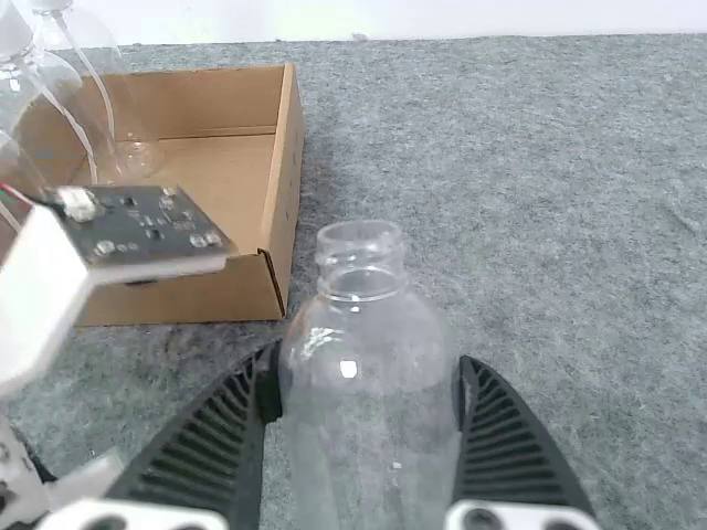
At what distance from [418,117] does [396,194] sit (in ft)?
0.272

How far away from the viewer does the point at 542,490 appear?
82 millimetres

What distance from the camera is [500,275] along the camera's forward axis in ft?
0.833

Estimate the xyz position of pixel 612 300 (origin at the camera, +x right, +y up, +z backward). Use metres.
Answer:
(0.119, -0.017, -0.240)

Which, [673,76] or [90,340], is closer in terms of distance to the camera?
[90,340]

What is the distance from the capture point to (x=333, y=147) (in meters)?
0.337

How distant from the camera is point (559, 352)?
0.728ft

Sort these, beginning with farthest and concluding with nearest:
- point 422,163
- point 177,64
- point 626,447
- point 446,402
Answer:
point 177,64 > point 422,163 > point 626,447 > point 446,402

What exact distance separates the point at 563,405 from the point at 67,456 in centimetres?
21.1

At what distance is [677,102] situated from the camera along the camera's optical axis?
1.139 ft

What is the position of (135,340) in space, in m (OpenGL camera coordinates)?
(-0.111, -0.036, -0.244)

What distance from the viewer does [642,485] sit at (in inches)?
7.32

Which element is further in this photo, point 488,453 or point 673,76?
point 673,76

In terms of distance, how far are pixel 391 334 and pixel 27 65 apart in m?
0.238

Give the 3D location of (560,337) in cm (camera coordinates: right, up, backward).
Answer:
(9.0, -3.2, -22.7)

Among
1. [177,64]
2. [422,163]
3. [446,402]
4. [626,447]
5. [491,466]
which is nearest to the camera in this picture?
[491,466]

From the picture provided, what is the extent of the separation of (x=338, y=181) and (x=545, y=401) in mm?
176

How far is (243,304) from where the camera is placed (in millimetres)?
239

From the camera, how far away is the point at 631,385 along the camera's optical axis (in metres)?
0.210

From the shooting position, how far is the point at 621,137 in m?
0.321

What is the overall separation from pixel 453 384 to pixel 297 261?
0.167 m

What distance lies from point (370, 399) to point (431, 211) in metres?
0.187

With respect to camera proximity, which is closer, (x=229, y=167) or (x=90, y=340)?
(x=90, y=340)
